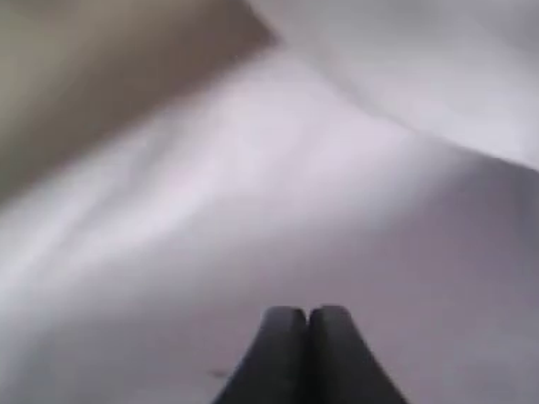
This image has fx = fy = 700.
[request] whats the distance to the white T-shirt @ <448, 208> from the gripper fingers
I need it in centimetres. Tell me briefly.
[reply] roughly 6.6cm
